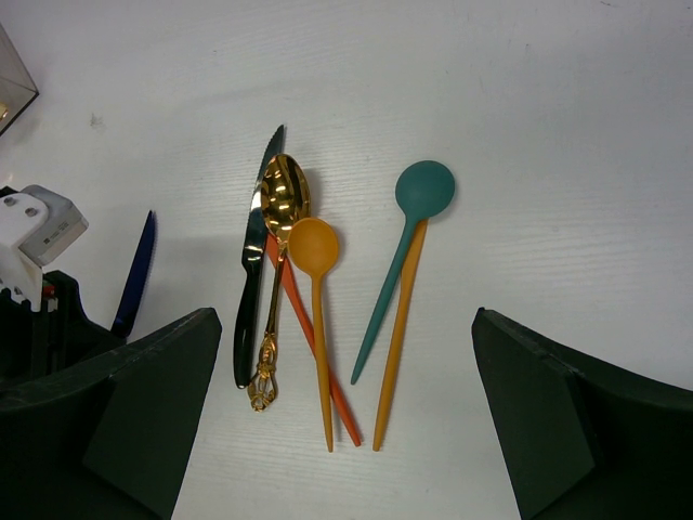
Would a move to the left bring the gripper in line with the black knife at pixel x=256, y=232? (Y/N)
Y

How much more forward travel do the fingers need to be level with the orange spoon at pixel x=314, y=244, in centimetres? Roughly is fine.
Approximately 14 centimetres.

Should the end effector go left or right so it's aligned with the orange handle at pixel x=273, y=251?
Should be left.

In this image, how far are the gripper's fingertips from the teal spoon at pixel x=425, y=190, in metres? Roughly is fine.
Around 0.18 metres, I'd say.

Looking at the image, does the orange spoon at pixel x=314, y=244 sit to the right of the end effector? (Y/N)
N

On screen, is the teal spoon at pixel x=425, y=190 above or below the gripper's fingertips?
In the image, the teal spoon at pixel x=425, y=190 is above the gripper's fingertips.

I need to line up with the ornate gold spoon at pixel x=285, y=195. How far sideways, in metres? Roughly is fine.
I'd say 0.04 metres to the left.

